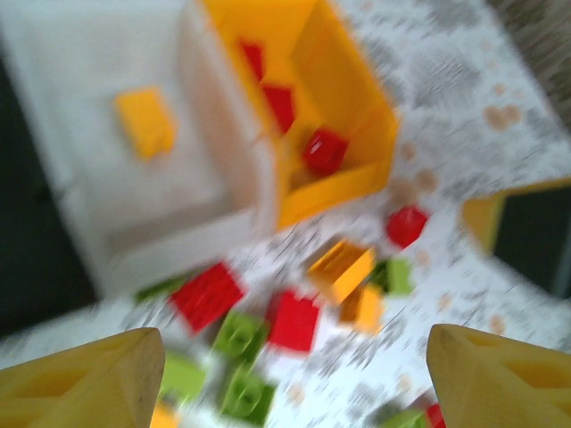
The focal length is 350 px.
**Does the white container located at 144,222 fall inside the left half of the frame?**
Yes

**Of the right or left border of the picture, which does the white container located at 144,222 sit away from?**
Right

